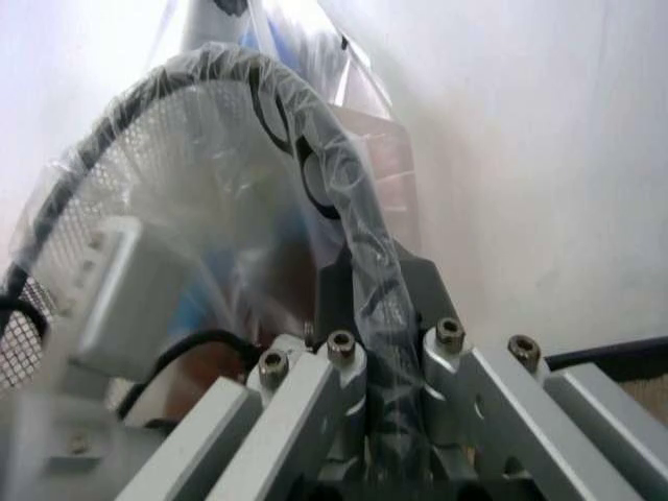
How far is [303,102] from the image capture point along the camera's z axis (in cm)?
10.8

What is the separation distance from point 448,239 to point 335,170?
404 mm

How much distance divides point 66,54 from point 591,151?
0.677 m

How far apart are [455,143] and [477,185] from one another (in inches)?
2.07

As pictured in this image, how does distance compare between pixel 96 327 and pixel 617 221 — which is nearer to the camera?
pixel 96 327

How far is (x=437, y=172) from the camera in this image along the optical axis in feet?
1.439

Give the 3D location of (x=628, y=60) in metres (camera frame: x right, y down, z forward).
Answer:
(0.337, -0.165, 0.374)

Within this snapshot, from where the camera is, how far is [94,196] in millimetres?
170

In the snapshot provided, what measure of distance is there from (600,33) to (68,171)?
501mm

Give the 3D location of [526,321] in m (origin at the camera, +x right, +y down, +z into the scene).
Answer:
(0.293, 0.074, 0.499)

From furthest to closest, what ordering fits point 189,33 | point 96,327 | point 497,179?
point 497,179
point 189,33
point 96,327

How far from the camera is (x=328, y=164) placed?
0.100 m

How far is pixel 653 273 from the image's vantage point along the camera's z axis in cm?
45.5

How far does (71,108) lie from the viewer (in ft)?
1.513

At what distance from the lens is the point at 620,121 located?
0.396 meters

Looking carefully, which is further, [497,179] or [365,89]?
[497,179]

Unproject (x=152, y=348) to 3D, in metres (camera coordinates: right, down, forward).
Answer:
(-0.066, 0.026, 0.125)

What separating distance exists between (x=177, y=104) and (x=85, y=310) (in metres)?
0.073

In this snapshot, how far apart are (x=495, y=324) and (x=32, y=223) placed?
0.529 m

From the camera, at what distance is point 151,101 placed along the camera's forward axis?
149 mm

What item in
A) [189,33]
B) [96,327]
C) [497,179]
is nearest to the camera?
[96,327]

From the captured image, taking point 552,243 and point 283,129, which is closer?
point 283,129

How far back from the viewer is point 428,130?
1.386ft
